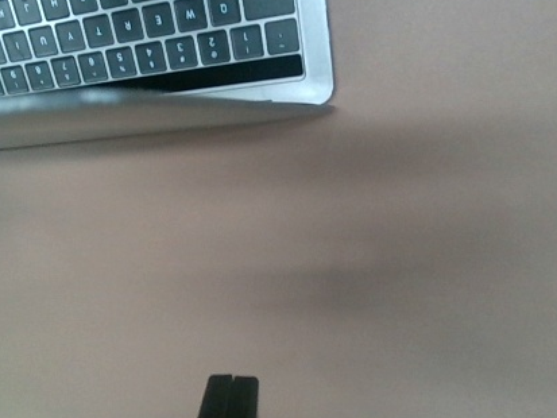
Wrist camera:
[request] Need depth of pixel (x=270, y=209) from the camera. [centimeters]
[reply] 31.1 centimeters
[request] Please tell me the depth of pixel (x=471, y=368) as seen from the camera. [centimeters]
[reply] 31.6 centimeters
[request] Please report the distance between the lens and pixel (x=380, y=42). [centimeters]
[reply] 26.3 centimeters
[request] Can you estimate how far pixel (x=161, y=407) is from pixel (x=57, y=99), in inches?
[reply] 11.0 inches
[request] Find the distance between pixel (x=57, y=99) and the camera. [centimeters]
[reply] 19.3 centimeters
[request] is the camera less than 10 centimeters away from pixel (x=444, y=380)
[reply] No
